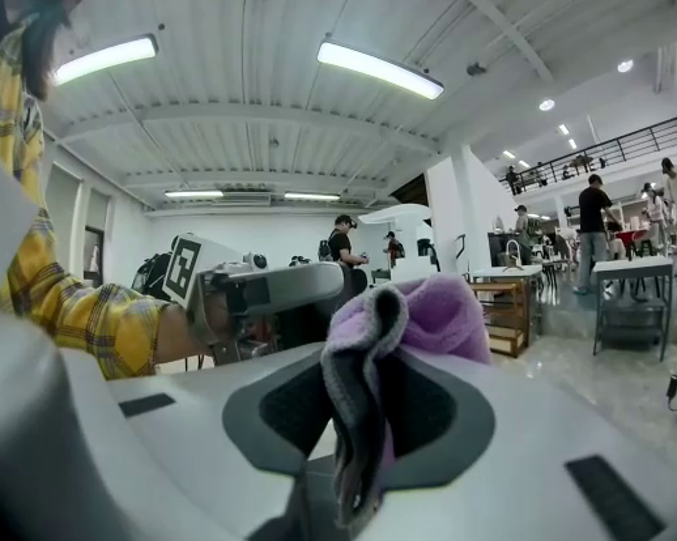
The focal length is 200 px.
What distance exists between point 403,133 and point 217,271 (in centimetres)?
304.9

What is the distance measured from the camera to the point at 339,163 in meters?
3.28

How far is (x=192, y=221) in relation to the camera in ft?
13.82

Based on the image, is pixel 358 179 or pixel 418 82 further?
pixel 358 179

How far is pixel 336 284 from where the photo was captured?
13.1 cm

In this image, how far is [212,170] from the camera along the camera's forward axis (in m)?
3.05

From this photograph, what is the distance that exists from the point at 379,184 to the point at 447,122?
202.8cm

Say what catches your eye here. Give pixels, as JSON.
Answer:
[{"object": "purple fabric cloth", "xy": [430, 316]}]

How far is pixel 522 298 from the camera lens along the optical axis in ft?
4.68

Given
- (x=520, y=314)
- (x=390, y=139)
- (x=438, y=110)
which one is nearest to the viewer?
(x=520, y=314)

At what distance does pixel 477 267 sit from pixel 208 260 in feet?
8.99

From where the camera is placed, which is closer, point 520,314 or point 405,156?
point 520,314

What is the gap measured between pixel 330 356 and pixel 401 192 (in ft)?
15.70

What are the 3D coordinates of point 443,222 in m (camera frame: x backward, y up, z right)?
(-3.051, 0.801, 1.810)

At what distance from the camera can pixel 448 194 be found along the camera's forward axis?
3019 millimetres

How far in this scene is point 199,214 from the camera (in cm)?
424.7

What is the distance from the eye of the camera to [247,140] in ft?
7.77

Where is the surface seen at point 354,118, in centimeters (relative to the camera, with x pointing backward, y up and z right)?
(-207.2, 192.2, 16.8)
